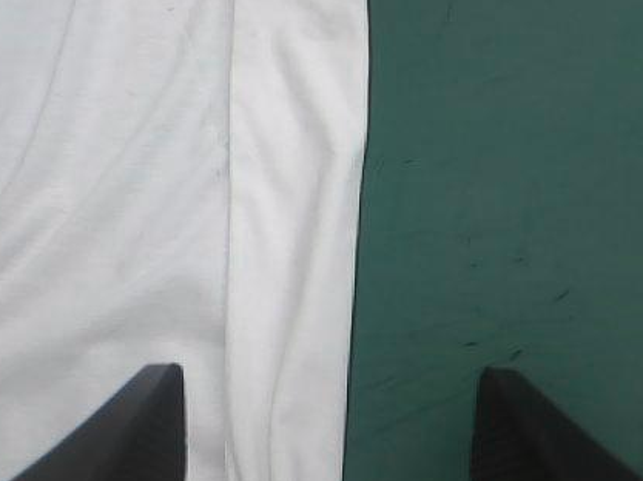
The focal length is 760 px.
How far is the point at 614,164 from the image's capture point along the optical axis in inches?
13.10

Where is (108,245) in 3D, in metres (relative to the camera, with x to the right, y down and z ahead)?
(-0.107, 0.003, 0.385)

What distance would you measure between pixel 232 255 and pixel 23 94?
0.158 meters

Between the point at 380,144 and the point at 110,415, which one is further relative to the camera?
the point at 380,144

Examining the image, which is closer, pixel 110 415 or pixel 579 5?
pixel 110 415

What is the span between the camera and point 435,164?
1.159ft

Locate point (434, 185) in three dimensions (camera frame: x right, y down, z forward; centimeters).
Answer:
(5.2, -2.5, 35.1)

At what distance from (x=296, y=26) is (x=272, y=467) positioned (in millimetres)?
207

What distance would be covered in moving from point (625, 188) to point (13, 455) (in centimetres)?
31.0

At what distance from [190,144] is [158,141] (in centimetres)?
1.8

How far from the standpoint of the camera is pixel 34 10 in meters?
0.430

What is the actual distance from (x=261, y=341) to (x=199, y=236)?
0.062m

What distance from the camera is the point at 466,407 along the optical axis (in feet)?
1.075

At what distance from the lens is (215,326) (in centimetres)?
36.0

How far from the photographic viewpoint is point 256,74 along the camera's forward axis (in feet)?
1.240

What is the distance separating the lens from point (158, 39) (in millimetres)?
405

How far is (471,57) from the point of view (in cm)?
35.9

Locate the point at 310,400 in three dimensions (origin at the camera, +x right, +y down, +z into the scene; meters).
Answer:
(-0.005, 0.071, 0.340)

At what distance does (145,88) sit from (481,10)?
0.577 feet

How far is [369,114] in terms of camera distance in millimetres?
366

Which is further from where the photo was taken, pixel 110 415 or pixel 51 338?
pixel 51 338
